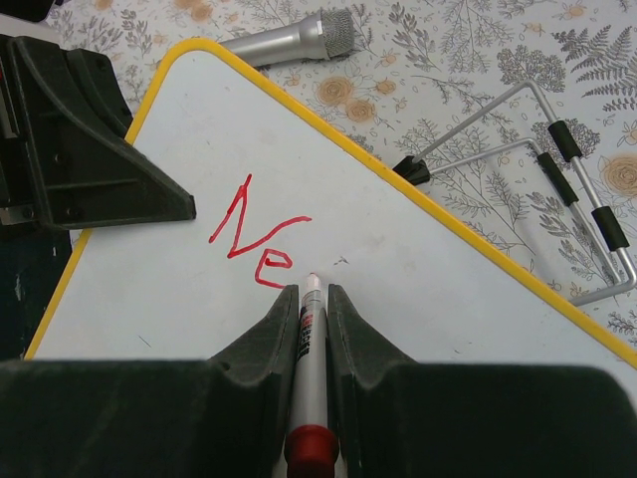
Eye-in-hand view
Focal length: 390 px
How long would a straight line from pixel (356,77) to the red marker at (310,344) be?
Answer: Approx. 38.9 centimetres
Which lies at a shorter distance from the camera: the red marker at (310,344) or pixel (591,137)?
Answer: The red marker at (310,344)
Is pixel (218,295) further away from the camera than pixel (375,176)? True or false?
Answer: True
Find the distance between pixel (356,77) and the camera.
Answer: Approx. 42.9 centimetres
